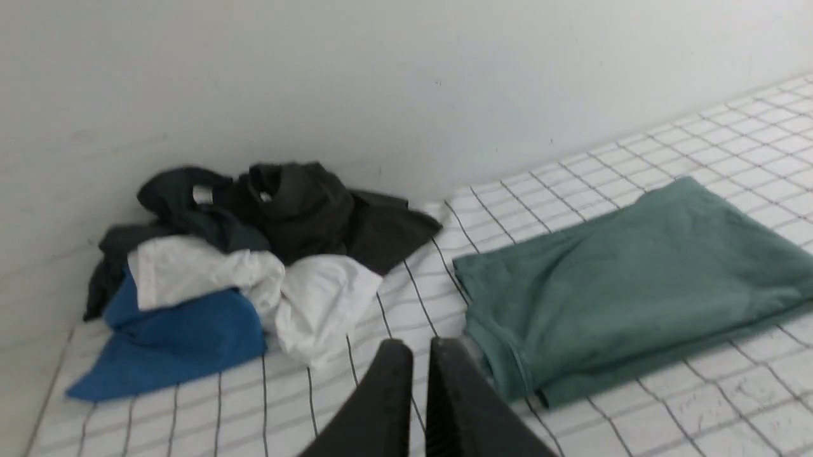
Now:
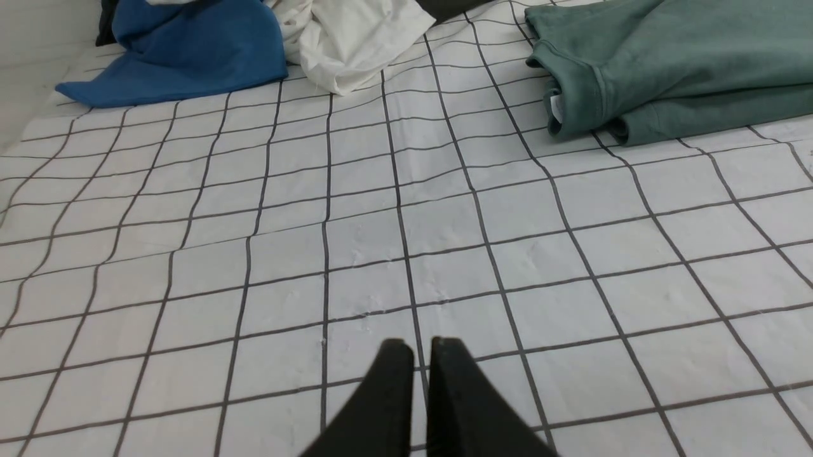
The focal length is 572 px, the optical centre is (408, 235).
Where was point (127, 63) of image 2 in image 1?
[120, 346]
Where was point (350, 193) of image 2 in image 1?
out of view
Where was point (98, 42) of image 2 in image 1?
[85, 317]
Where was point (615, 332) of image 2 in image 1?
out of view
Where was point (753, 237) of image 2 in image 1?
out of view
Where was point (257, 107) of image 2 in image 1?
[247, 390]
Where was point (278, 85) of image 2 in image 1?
[261, 359]
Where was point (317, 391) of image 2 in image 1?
out of view
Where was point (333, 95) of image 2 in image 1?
[310, 370]
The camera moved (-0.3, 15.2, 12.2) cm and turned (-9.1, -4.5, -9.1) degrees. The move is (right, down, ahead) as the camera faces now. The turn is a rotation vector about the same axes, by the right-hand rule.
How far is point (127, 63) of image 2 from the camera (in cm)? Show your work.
In image 1: (120, 346)
Lens distortion: small
Corrected for the turn = (120, 346) rotated by (9.1, 4.5, 9.1) degrees = (171, 211)
Shift in y = 211 − 63 = 148 px
Pixels from centre = 211 − 235 = -24 px
Depth = (focal length × move down − pixels from centre × move ahead) ÷ shift = (572 × 15.2 − (-24) × 12.2) ÷ 148 = (8694.4 − (-292.8)) ÷ 148 = 8987.2 ÷ 148 = 60.7 cm
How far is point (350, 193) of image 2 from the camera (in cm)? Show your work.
In image 1: out of view, so can't triangulate
Depth ≈ 38.7 cm
